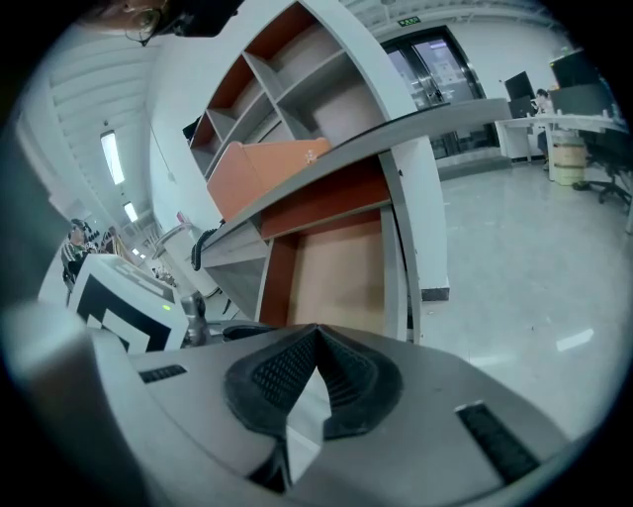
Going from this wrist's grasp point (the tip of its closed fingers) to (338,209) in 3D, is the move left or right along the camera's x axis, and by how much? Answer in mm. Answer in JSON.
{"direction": "right", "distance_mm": 31}

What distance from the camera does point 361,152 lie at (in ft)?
0.26

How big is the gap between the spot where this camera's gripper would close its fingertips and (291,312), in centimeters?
15.8

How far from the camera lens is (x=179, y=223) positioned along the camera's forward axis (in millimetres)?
1464

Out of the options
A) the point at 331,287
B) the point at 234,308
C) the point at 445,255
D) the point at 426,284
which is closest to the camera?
the point at 331,287

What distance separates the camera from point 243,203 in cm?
19.9

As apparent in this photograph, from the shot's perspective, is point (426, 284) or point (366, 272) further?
point (426, 284)

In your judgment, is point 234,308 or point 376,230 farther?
point 234,308

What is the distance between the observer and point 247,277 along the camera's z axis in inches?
35.75

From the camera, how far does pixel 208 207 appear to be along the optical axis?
3.589 ft

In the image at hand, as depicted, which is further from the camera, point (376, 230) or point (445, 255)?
point (445, 255)

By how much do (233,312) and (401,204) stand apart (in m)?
1.13

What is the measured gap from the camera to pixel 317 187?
176 mm

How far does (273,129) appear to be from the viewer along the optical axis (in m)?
0.51

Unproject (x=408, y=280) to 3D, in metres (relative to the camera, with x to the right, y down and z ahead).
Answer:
(0.112, 0.040, 0.162)

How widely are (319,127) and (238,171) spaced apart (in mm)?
443

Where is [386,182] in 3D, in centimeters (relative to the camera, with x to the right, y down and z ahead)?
(6.4, -6.1, 12.4)

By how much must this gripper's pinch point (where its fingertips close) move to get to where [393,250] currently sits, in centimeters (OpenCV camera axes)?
(7.3, -5.2, 1.4)

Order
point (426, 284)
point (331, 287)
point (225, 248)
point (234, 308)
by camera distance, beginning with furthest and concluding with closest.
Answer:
point (234, 308) → point (426, 284) → point (225, 248) → point (331, 287)

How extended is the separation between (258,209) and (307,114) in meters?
0.52

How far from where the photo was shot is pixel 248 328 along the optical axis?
139mm

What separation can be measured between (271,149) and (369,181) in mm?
139

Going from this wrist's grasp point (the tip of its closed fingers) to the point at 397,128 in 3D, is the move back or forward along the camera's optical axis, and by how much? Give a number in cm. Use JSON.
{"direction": "back", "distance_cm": 4.5}

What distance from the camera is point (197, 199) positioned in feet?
3.68

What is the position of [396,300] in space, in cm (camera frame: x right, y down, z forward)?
(6.3, 4.2, 10.7)

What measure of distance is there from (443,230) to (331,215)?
0.54 metres

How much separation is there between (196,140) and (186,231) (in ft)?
3.36
